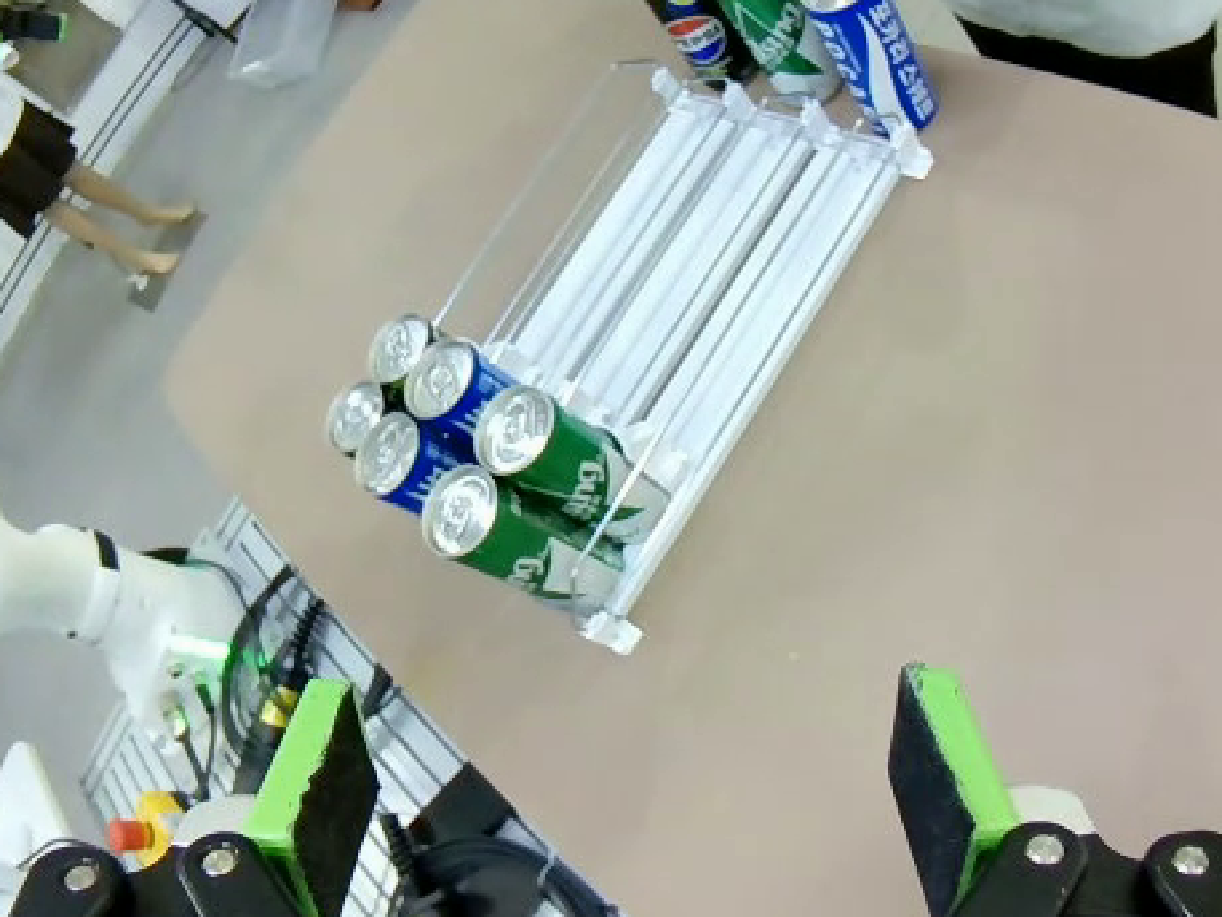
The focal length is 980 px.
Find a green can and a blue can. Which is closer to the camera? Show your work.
Green can: at (552, 455), depth ≈ 50.5 cm
Blue can: at (450, 383), depth ≈ 55.6 cm
Comparison: 50.5 < 55.6
Answer: green can
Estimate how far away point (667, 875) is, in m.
0.510
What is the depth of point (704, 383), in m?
0.631
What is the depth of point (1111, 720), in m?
0.429
